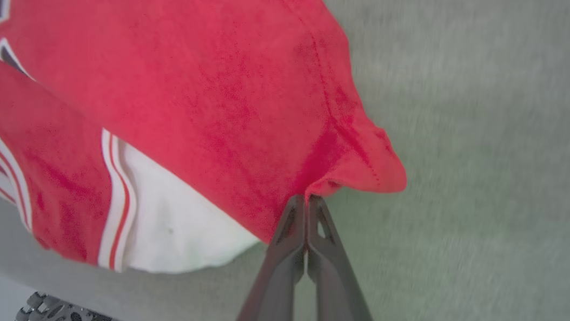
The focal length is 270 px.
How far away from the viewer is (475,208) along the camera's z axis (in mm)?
134

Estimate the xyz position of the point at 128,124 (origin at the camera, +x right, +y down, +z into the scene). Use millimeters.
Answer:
(-89, -21, 158)

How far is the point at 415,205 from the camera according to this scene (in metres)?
0.140

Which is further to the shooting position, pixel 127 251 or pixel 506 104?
pixel 127 251

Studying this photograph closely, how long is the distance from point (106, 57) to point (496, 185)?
22.3cm

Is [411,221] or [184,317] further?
[184,317]

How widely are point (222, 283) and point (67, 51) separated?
168mm

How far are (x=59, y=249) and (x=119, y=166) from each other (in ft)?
0.235

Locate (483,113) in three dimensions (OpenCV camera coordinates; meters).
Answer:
(0.102, -0.024, 0.129)

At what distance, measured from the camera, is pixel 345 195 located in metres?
0.146

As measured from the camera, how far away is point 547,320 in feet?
0.435

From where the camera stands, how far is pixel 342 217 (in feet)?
0.481

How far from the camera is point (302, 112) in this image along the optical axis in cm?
13.7

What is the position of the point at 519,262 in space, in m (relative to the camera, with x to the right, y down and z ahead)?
(0.125, 0.055, 0.132)

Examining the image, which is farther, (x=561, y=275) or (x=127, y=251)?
(x=127, y=251)

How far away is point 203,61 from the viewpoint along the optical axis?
144 millimetres

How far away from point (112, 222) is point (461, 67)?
0.219m

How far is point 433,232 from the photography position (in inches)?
5.52

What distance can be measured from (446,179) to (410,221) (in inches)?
1.16

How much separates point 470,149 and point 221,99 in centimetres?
13.4

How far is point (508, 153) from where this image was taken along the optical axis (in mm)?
128
